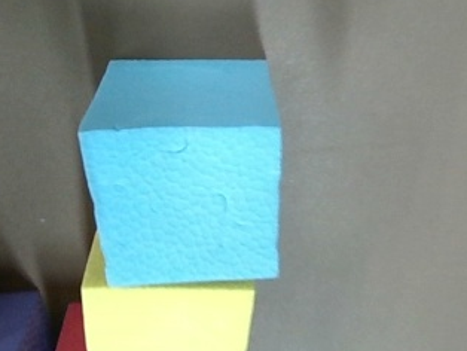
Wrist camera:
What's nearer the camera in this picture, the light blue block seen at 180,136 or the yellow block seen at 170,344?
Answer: light blue block
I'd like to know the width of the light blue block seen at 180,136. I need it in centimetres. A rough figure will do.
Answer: 6
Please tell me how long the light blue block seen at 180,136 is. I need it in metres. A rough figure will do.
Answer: 0.08
